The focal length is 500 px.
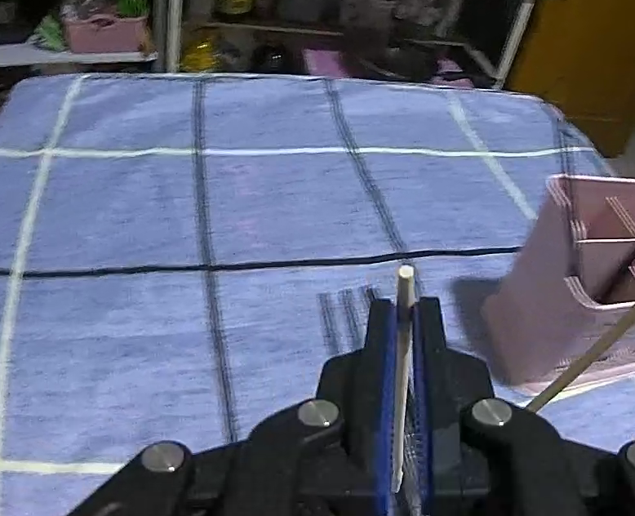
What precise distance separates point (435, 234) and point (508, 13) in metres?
1.290

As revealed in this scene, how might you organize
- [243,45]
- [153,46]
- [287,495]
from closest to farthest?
[287,495] < [153,46] < [243,45]

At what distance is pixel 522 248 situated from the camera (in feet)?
1.146

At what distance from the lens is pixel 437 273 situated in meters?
0.422

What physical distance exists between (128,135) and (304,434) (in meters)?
0.478

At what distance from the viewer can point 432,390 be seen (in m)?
0.086

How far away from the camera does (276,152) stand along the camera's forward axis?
507 mm

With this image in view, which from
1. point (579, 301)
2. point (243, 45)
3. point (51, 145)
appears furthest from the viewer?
point (243, 45)

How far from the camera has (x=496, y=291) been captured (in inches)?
15.91

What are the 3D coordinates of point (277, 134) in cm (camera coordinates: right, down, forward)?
(-4.4, -13.1, 52.9)

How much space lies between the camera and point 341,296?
1.292 feet

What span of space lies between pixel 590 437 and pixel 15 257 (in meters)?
0.471

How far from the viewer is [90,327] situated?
0.338 m

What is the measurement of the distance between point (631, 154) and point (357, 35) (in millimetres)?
1520

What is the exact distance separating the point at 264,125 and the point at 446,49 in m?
1.299

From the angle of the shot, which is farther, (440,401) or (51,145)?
(51,145)

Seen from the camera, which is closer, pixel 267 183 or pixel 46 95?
pixel 267 183

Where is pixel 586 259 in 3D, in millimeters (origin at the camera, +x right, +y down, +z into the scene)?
(180, 5, 306)

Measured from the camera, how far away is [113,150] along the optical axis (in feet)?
1.540

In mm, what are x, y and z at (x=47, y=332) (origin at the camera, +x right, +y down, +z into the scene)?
(-197, 60, 327)

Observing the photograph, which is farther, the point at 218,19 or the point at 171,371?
the point at 218,19

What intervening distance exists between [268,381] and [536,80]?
64.05 inches

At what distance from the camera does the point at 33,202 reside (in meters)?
0.405
